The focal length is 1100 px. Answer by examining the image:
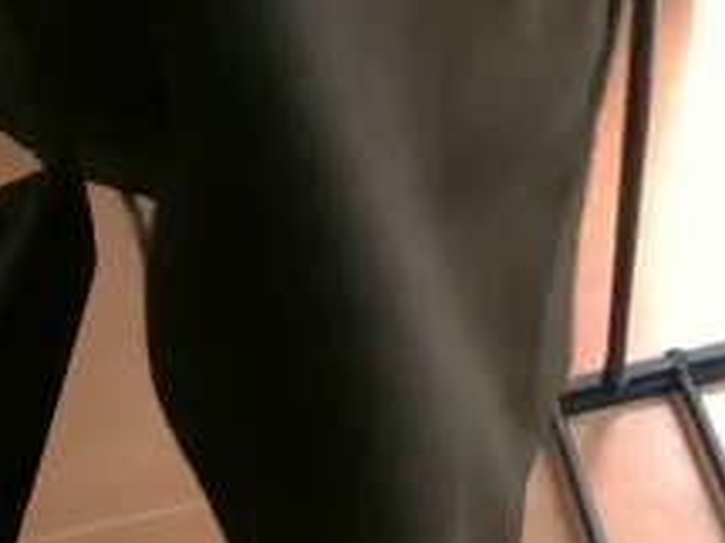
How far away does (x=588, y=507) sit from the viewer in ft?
3.919

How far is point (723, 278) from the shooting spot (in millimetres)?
1349

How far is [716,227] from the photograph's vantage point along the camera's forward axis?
140.1cm

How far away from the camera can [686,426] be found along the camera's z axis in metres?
1.235

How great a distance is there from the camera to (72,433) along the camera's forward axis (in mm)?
1308

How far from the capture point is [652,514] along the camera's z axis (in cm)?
118.7

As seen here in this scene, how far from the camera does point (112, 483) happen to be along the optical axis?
125.0 cm

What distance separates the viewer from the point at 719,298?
1331 mm
